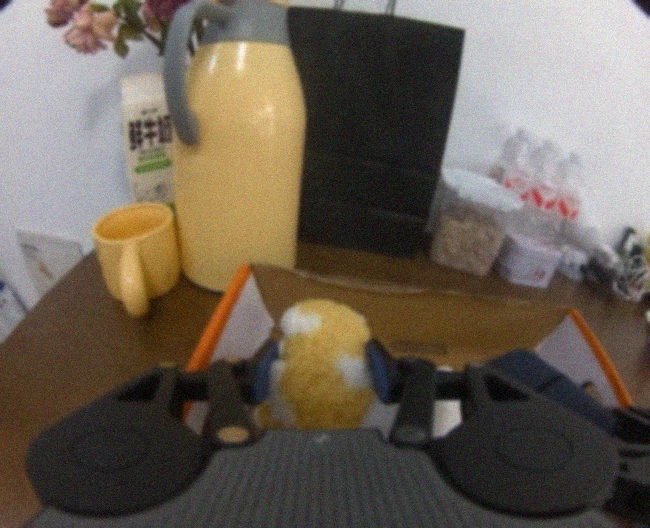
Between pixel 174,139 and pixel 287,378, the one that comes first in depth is pixel 287,378.
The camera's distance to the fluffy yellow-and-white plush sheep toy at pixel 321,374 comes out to 0.122 metres.
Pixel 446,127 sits 0.326 metres from the camera.
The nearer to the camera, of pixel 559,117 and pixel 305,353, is pixel 305,353.
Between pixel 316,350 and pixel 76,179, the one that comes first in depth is pixel 316,350.
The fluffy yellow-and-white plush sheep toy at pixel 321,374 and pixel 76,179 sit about 0.796 metres from each other.
